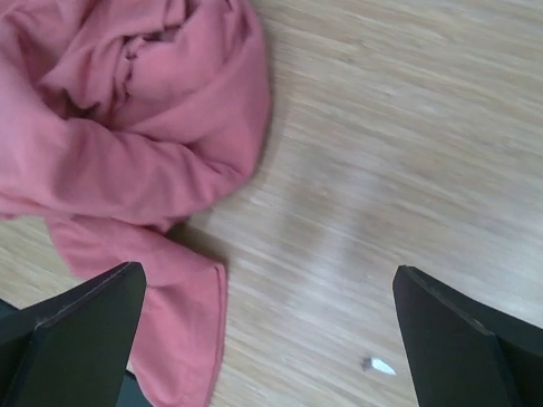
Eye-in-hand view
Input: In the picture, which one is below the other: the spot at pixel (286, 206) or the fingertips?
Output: The fingertips appear below the spot at pixel (286, 206) in the picture.
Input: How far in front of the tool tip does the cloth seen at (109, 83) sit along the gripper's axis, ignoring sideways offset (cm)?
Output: Projected onto the approach axis, the distance from the fingertips to the cloth seen at (109, 83) comes to 16 centimeters.
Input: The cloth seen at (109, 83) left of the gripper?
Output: Yes
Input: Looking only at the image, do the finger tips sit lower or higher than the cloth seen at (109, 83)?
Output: The finger tips are lower in the image.
